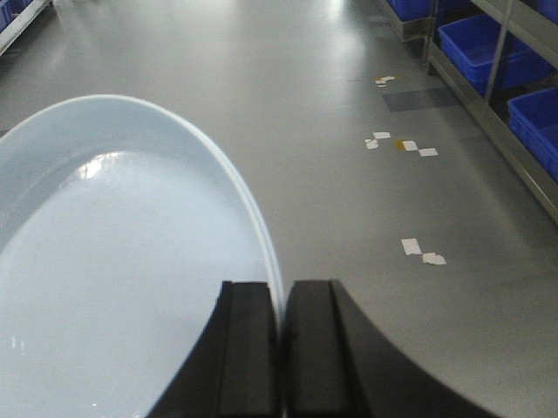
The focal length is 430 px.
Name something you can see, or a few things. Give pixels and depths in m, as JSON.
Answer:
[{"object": "pale blue-white plate", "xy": [114, 262], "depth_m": 0.182}]

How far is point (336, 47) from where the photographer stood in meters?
2.777

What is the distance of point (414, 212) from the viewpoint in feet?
5.135

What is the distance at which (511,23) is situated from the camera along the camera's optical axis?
1.488 meters

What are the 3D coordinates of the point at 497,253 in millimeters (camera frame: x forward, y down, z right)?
(1373, 188, 691)

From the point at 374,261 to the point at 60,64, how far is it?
2486 millimetres

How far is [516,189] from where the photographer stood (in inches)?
63.73

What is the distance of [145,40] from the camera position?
3084mm

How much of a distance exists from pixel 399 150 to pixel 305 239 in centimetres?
64.9

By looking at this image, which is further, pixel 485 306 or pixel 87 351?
pixel 485 306

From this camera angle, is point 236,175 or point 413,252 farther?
point 413,252

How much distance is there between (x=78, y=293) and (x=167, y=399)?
12.5cm

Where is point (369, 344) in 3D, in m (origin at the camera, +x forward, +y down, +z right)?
(0.086, 0.030, 0.018)

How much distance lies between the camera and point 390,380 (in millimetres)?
75

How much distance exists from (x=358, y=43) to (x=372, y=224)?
5.519ft

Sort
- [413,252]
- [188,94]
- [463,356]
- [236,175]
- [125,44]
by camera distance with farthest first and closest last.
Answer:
[125,44] → [188,94] → [413,252] → [463,356] → [236,175]

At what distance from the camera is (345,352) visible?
88mm

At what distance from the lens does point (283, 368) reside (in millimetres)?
91
